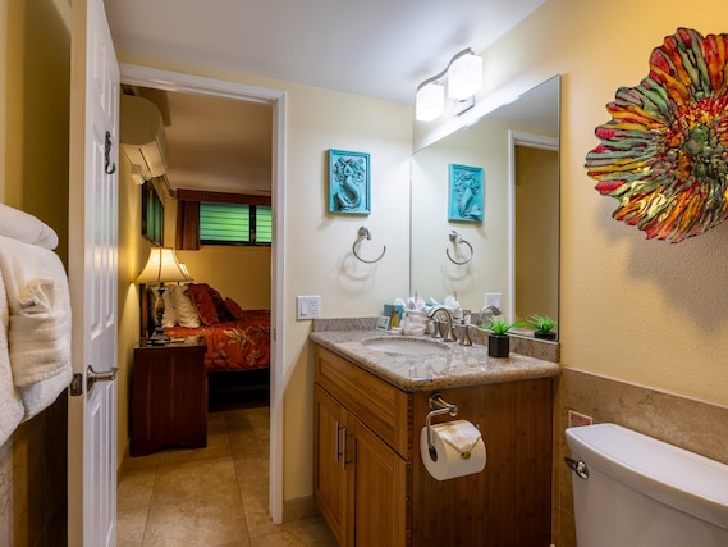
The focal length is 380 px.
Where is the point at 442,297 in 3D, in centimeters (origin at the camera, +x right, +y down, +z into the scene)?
(41, 13, 207)

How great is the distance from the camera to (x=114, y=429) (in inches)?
60.6

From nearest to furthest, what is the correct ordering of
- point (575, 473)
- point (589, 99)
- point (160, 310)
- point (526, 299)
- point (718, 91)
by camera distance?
1. point (718, 91)
2. point (575, 473)
3. point (589, 99)
4. point (526, 299)
5. point (160, 310)

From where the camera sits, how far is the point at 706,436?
0.96m

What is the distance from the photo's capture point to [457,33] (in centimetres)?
161

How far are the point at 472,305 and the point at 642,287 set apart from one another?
0.82 metres

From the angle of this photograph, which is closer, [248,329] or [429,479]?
[429,479]

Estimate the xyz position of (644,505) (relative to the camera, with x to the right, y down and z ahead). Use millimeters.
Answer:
(617, 511, 872)

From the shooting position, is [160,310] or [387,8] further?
[160,310]

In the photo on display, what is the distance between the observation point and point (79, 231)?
1035 mm

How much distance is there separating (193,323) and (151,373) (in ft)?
3.83

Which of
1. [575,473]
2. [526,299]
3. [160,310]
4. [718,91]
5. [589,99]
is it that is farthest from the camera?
[160,310]

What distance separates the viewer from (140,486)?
2.23 m

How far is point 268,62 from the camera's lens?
5.95 feet

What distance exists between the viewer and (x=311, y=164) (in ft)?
6.66

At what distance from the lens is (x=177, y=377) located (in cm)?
269

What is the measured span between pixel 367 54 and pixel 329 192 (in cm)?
67

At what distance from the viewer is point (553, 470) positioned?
1362 mm

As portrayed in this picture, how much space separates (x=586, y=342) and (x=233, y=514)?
6.23 feet

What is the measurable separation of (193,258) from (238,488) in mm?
3532

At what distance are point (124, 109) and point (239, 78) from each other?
84 cm

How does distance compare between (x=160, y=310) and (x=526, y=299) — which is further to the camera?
(x=160, y=310)

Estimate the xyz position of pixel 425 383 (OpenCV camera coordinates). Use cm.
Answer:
(18, 33, 114)
